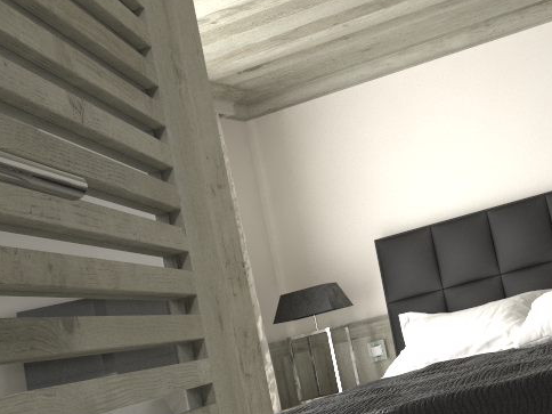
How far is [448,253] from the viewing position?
6.31 m

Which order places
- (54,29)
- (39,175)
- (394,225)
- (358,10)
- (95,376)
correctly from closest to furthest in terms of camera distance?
(39,175)
(95,376)
(54,29)
(358,10)
(394,225)

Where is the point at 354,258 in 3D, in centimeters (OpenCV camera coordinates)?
(52, 35, 681)

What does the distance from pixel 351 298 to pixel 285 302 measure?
0.50 m

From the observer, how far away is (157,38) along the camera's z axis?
5.50ft

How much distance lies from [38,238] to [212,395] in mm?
526

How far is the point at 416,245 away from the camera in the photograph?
21.1 ft

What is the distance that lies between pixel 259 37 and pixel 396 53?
1208 mm

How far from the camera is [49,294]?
3.65ft

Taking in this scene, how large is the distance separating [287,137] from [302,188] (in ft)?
1.25

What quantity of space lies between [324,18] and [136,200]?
4.31m

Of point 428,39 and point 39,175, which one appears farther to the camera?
point 428,39

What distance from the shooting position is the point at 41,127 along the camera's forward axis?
1.19 meters

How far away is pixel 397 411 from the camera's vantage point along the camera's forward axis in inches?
137

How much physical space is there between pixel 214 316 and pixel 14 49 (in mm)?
635

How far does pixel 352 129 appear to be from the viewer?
6.83 meters

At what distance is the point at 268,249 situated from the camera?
7.12m

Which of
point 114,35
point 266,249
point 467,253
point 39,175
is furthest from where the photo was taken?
point 266,249

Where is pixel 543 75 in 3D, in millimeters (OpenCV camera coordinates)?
(1680, -824, 6143)

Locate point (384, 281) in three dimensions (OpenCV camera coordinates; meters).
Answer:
(0.70, 0.48, 6.55)

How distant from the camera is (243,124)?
23.8 feet

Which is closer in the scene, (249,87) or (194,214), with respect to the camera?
(194,214)

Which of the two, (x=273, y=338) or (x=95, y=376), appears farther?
(x=273, y=338)
